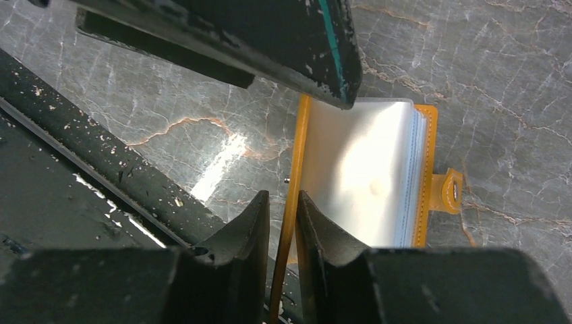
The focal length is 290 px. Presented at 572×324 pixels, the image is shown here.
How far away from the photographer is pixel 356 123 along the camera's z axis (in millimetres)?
165

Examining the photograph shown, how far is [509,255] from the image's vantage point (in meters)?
0.033

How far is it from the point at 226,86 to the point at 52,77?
0.399 ft

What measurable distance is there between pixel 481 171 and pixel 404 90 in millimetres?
67

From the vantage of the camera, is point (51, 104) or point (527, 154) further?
point (51, 104)

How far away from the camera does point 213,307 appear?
5.0cm

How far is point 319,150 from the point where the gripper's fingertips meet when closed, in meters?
0.037

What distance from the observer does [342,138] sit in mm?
166

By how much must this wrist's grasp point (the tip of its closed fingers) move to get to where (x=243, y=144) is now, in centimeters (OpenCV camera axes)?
(-2.5, -2.9, 3.6)

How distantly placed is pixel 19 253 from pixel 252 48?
226mm

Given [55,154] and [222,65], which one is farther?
[55,154]

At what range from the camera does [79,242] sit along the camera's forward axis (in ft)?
0.626

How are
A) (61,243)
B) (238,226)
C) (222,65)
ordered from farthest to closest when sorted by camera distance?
(61,243) > (222,65) > (238,226)

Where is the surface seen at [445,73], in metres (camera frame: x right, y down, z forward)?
(0.098, -0.055, 0.176)

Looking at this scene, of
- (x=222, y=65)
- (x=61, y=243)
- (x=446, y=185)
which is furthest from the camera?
(x=61, y=243)

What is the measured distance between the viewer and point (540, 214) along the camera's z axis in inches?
6.67

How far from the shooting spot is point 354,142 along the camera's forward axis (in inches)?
6.48

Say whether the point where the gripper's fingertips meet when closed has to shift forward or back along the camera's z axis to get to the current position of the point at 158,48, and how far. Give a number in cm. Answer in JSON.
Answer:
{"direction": "back", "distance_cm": 2.4}

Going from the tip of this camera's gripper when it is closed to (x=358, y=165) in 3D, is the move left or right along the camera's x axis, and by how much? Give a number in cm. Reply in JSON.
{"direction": "right", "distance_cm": 4.3}

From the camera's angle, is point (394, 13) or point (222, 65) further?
point (394, 13)

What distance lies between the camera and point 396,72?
17.8 cm

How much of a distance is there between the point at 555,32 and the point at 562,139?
0.208ft

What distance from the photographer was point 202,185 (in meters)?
0.187

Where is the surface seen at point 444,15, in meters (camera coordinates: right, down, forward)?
(0.098, -0.091, 0.177)

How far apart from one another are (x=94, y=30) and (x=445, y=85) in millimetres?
184

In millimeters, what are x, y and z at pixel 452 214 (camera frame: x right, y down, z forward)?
(101, 31, 174)
